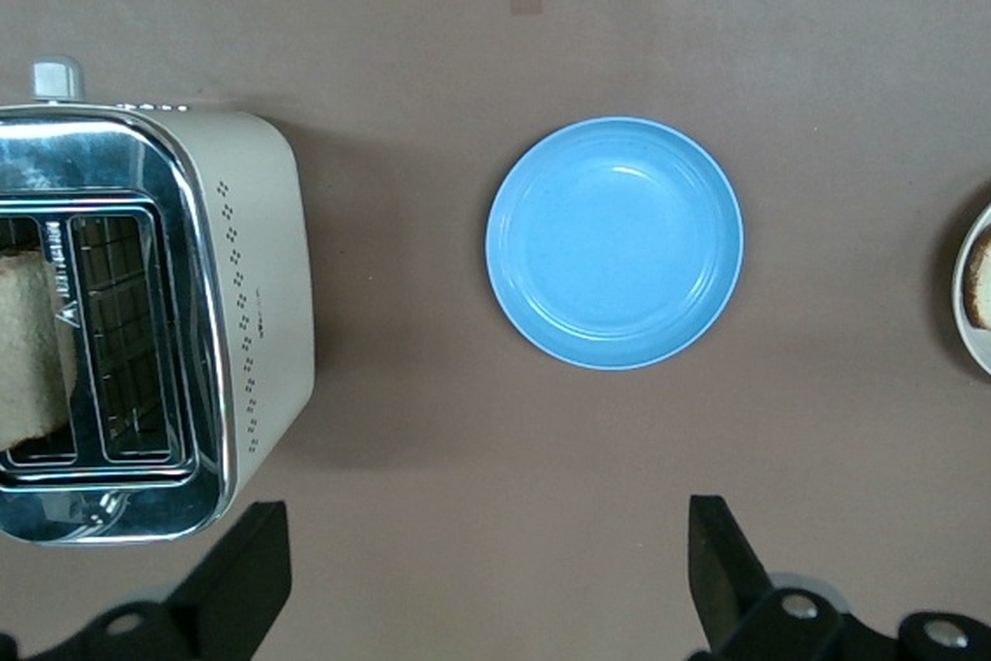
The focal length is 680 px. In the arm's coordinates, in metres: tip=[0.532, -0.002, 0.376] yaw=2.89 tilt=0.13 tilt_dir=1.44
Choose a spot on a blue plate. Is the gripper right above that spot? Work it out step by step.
Blue plate: pixel (613, 250)
Going straight down, the gripper lands at: (514, 236)
Offset right in the image ≈ 0.078 m
Offset up in the image ≈ -0.014 m
Image right, in the arm's axes = (cos(yaw), sin(yaw)) = (cos(2.89), sin(2.89)) = (-0.969, 0.249)
Image up, in the arm's axes = (-sin(yaw), cos(yaw)) = (-0.249, -0.969)
Move = offset right × image right + offset up × image up = 0.078 × (-0.969, 0.249) + (-0.014) × (-0.249, -0.969) = (-0.072, 0.033) m
Goal = tip + move = (0.532, -0.002) + (-0.072, 0.033) = (0.460, 0.031) m
Length of the move = √((-0.072)² + 0.033²) = 0.079 m
Lined up (within 0.02 m)? 0.079 ≥ 0.02, so no
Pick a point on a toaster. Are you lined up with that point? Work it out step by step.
Toaster: pixel (164, 217)
Going straight down, the gripper lands at: (514, 236)
Offset right in the image ≈ -0.179 m
Offset up in the image ≈ 0.046 m
Image right, in the arm's axes = (cos(yaw), sin(yaw)) = (cos(2.89), sin(2.89)) = (-0.969, 0.249)
Image up, in the arm's axes = (-sin(yaw), cos(yaw)) = (-0.249, -0.969)
Move = offset right × image right + offset up × image up = -0.179 × (-0.969, 0.249) + 0.046 × (-0.249, -0.969) = (0.162, -0.089) m
Goal = tip + move = (0.532, -0.002) + (0.162, -0.089) = (0.694, -0.091) m
Length of the move = √(0.162² + (-0.089)²) = 0.185 m
Lined up (within 0.02 m)? 0.185 ≥ 0.02, so no
